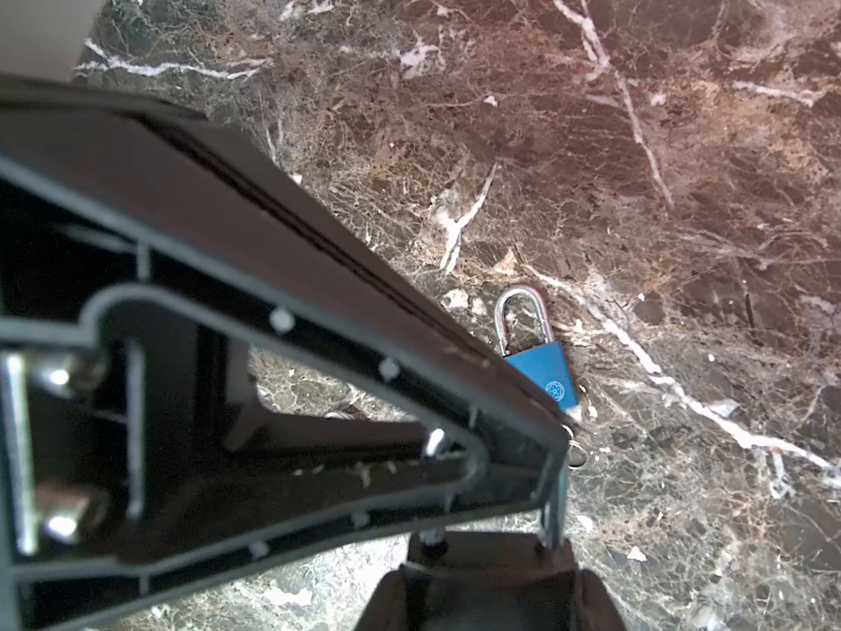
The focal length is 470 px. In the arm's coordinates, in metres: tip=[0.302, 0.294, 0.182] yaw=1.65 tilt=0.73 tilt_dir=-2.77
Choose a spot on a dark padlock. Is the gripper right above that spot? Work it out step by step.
Dark padlock: pixel (486, 618)
Spot straight below the gripper: (478, 597)
Gap right in the picture ~ 0.004 m
Gap up in the picture ~ 0.001 m
Picture right, in the arm's axes = (cos(yaw), sin(yaw)) = (cos(1.65), sin(1.65)) = (-0.079, 0.997)
Picture up, in the arm's axes = (-sin(yaw), cos(yaw)) = (-0.997, -0.079)
Move = gap right * picture right + gap up * picture up = 0.004 * (-0.079, 0.997) + 0.001 * (-0.997, -0.079) = (-0.001, 0.004) m
Goal = tip + move = (0.302, 0.294) + (-0.001, 0.004) = (0.301, 0.298) m
Distance to move = sqrt((-0.001)**2 + 0.004**2) = 0.004 m
Lined up (within 0.02 m)? 0.004 < 0.02, so yes
